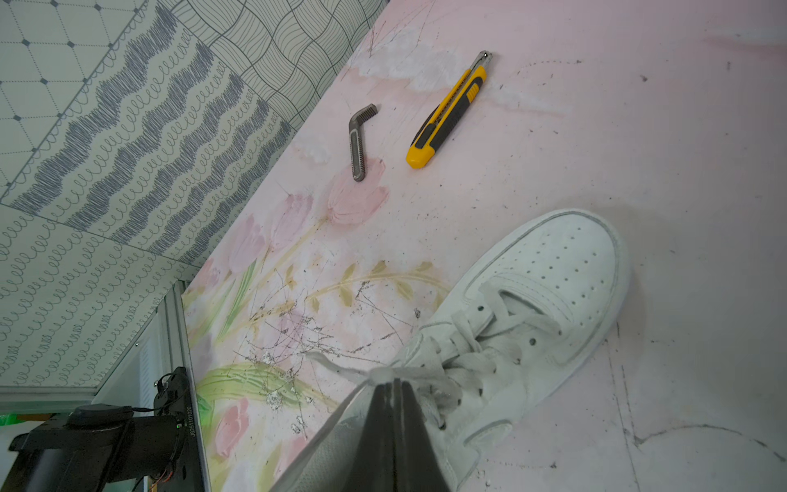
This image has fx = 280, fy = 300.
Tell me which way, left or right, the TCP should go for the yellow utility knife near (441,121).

Looks like right.

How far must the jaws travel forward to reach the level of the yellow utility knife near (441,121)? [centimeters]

Approx. 28.7 centimeters.

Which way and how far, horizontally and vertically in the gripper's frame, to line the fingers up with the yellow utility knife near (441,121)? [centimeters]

Go 5.8 centimeters right and 5.9 centimeters up.

